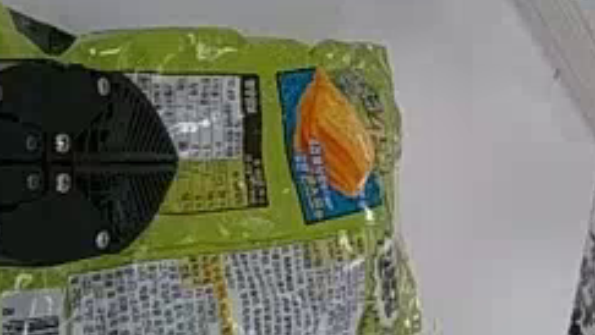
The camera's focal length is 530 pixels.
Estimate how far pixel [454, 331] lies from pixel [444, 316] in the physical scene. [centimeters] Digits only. 1.7
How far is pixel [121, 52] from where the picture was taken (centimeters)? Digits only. 21.9
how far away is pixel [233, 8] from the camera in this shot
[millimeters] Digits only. 281
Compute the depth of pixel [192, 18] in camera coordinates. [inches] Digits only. 10.4
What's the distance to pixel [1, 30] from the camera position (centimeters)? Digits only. 20.0
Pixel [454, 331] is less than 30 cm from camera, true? no
